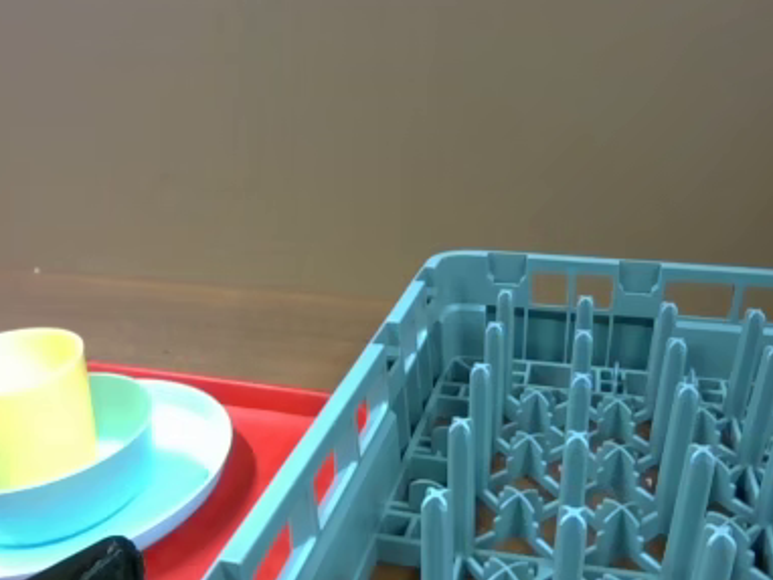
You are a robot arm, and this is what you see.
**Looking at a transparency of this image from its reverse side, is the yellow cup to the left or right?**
right

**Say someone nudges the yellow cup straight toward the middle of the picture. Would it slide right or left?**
right

